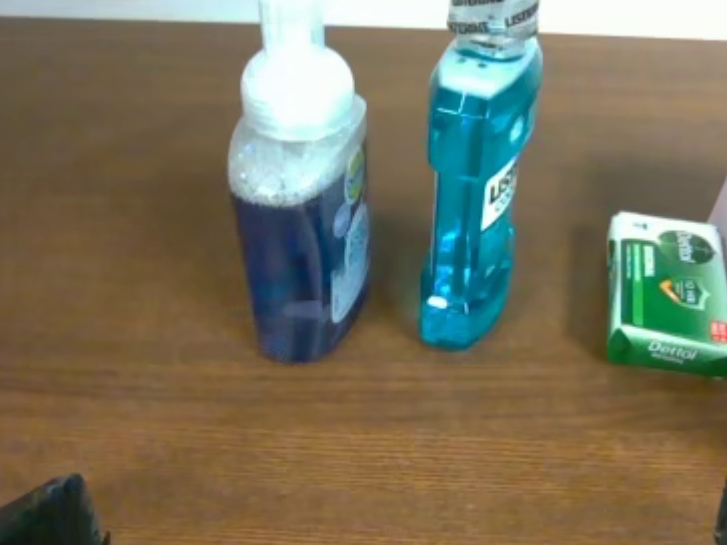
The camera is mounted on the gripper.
What's the distance to the spot at pixel 203,159 from the camera position?
A: 17.1 inches
B: 37.4 inches
A
What's the distance to the spot at pixel 279,207 from the camera position?
A: 9.7 inches
B: 6.5 inches
A
Depth ordering question: the spot at pixel 65,411 in front of the spot at pixel 191,261 relative to the camera?
A: No
B: Yes
B
